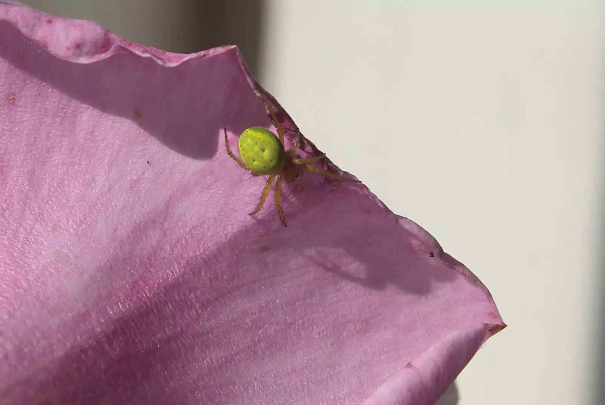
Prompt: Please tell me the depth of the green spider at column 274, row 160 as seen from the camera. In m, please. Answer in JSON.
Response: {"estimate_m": 0.07}

